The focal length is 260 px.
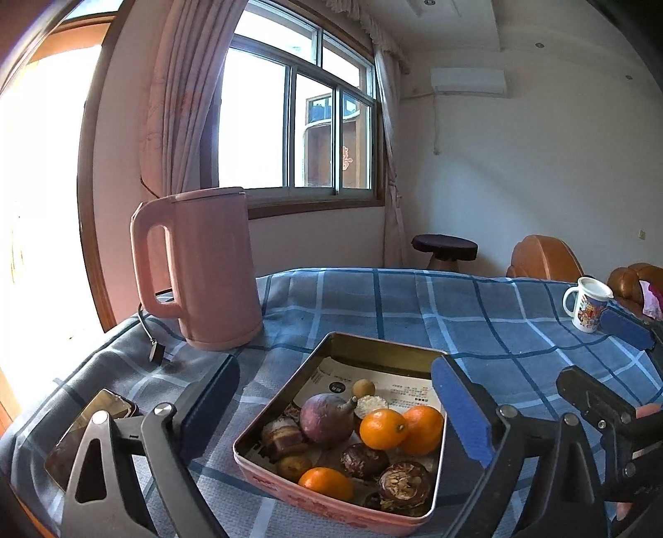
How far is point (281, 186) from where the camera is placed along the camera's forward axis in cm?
143.0

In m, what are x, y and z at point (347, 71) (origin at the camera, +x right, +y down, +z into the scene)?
(0.123, -1.988, 1.742)

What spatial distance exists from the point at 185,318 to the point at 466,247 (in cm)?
216.3

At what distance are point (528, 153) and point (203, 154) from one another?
266.2 cm

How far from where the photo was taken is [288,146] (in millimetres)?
1376

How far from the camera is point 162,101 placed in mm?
575

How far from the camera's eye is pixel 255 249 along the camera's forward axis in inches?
50.60

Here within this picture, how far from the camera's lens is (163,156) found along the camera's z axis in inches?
26.41

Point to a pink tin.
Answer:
(265,467)

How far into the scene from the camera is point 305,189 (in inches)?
62.73

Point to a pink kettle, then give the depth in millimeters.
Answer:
(207,269), 311 millimeters

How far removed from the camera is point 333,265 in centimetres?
194.0

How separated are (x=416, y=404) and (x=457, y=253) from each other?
204.3 centimetres

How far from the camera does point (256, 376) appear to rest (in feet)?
0.952

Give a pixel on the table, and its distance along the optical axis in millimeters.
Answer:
(476,331), 376 millimeters

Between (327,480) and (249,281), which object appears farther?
(249,281)

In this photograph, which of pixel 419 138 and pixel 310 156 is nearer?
pixel 310 156

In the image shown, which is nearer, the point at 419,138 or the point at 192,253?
the point at 192,253

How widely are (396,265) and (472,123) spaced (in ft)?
5.770

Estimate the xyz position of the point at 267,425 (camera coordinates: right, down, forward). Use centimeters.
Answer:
(-5.4, 11.6, 18.3)
